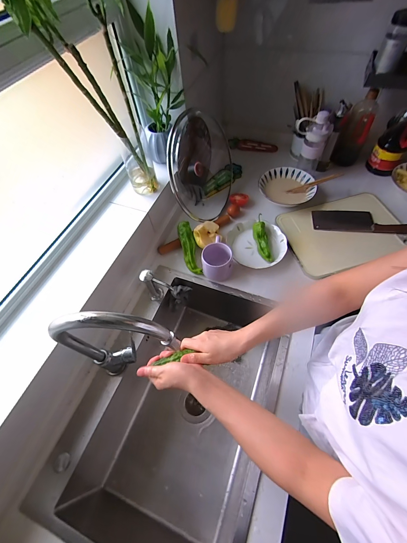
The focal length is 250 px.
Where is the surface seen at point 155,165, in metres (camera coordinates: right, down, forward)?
(-0.165, -0.363, 0.845)

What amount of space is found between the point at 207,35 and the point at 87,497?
1.352m

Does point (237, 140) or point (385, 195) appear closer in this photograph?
point (385, 195)

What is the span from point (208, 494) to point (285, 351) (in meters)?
0.440

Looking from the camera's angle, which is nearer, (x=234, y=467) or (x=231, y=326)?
(x=234, y=467)

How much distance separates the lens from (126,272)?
77.7 cm

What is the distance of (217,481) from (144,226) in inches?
29.99

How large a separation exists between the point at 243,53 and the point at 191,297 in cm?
90.5

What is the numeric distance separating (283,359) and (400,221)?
60.2cm

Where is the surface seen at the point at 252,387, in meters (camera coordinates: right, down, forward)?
(0.155, 0.363, 0.770)

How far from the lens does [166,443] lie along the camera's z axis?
715 millimetres

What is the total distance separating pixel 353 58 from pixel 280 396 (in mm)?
1074

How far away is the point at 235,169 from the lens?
1015mm

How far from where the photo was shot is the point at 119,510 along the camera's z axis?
610 millimetres

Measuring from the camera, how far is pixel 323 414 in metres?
0.364

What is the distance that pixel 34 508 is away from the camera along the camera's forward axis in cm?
50.4

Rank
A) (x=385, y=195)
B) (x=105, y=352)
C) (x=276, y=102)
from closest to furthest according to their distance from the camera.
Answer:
(x=105, y=352) → (x=385, y=195) → (x=276, y=102)

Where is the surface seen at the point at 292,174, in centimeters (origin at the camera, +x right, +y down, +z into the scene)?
(33.4, -36.4, 92.0)

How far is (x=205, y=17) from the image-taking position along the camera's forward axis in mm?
736

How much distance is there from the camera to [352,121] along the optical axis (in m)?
0.883

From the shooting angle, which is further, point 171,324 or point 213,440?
point 171,324

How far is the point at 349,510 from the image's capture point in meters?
0.255

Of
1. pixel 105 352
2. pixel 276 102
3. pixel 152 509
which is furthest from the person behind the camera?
pixel 276 102
